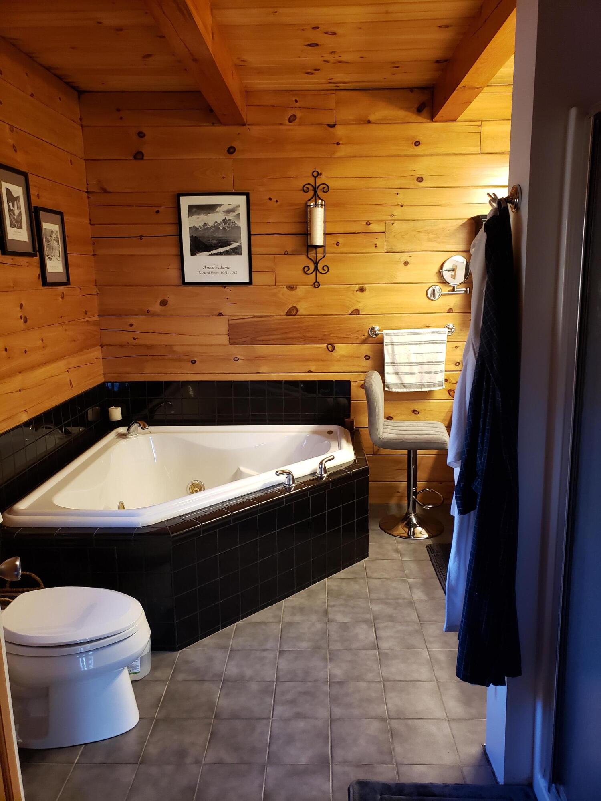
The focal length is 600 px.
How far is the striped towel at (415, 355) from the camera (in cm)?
375.5
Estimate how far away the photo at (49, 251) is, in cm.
320.1
